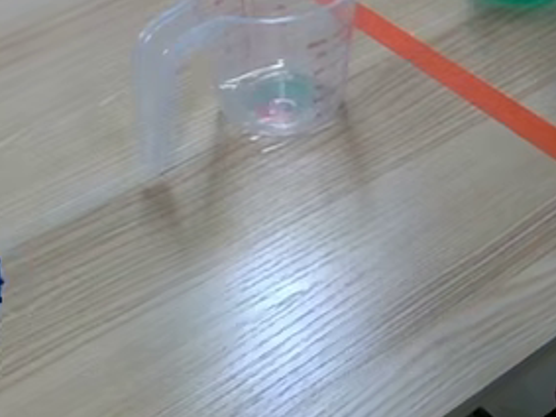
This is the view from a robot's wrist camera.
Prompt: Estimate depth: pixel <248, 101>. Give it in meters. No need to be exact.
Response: That's 0.42 meters.

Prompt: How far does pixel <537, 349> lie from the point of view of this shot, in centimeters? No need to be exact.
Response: Pixel <537, 349> sits about 34 centimeters away.

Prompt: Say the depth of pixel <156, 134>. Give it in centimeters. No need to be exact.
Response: Close to 40 centimeters.

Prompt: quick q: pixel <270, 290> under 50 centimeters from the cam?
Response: yes

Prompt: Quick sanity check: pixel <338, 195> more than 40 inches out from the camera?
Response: no

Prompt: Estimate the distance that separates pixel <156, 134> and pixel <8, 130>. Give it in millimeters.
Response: About 116 millimeters apart.

